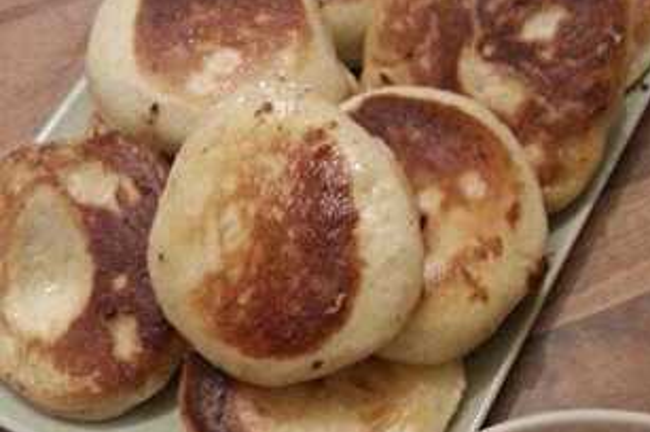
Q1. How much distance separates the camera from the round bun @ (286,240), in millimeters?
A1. about 521 mm

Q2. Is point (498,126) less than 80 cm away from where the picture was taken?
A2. yes

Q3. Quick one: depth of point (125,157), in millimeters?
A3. about 552 mm

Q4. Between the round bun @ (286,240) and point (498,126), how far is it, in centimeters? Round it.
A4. about 7 cm

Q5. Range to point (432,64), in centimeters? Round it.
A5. about 56 cm

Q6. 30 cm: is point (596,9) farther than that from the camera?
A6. yes

